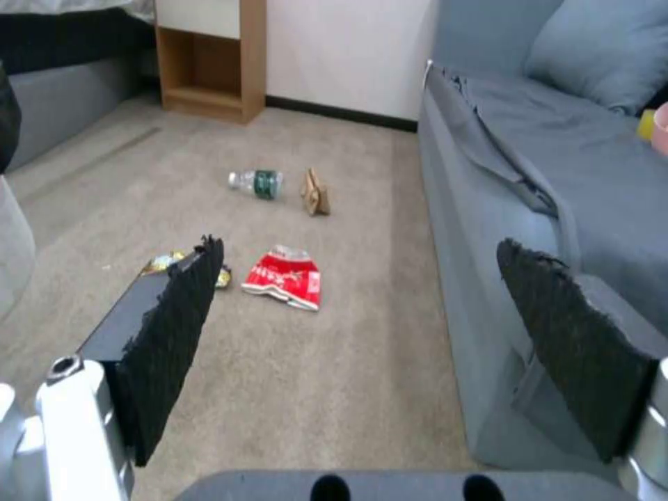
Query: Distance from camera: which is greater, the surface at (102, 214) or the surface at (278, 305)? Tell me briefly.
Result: The surface at (102, 214) is farther.
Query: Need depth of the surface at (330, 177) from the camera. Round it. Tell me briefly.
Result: About 123 cm from the camera.
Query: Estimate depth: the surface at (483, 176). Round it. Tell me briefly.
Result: Maybe 51 cm.
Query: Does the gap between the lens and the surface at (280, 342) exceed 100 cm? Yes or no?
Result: No
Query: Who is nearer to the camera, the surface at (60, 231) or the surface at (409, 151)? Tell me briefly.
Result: The surface at (60, 231), it seems.
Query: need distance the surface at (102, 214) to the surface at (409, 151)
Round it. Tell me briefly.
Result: 121 cm
